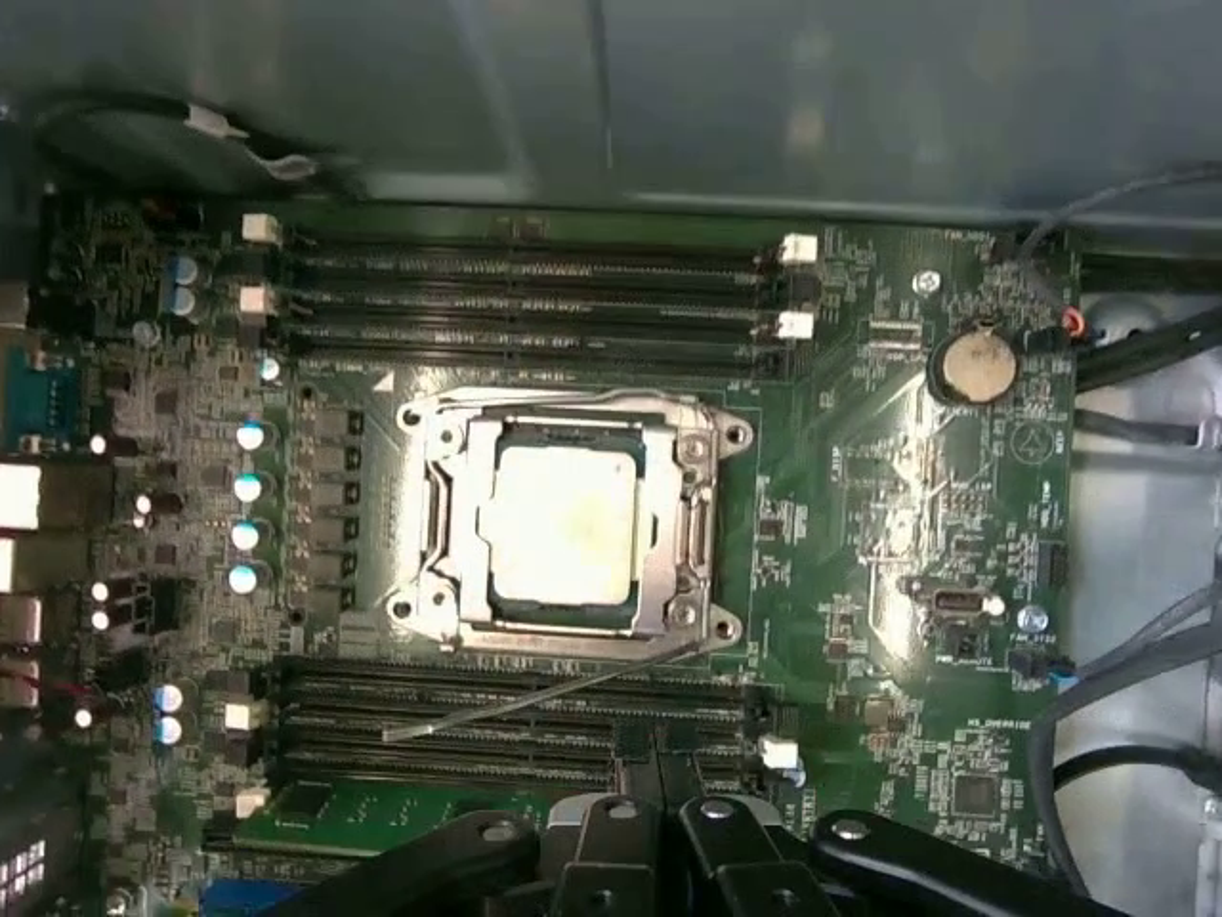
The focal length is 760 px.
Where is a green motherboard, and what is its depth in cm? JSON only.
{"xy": [884, 564], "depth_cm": 21.6}
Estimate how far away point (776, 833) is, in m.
0.11
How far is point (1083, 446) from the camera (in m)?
0.23
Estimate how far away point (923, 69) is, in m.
0.14
